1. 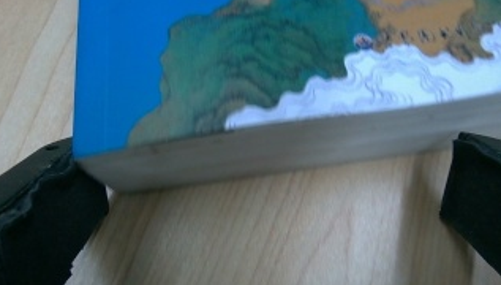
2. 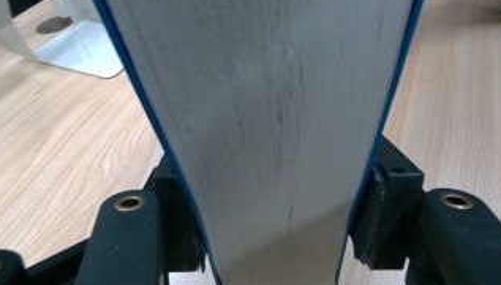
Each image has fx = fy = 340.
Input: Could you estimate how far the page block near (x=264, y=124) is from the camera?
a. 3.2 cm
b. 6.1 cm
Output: b.
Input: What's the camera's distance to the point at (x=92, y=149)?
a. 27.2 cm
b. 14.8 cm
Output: a.
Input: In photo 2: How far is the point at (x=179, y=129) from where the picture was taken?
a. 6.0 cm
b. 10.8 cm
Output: a.
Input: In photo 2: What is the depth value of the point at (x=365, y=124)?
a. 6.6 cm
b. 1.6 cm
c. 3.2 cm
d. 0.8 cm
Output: a.
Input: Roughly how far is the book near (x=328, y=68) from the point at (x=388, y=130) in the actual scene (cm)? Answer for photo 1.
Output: 2.3 cm
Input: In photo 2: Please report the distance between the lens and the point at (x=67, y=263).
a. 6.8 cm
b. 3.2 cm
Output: a.
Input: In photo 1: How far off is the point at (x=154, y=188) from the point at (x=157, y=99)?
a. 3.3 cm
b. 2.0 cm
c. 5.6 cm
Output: a.
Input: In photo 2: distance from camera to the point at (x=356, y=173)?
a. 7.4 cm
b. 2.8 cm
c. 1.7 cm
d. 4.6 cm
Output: a.
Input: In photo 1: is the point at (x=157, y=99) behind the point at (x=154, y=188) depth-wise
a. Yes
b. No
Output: b.
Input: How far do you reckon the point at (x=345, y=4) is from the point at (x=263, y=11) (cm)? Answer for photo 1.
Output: 2.3 cm
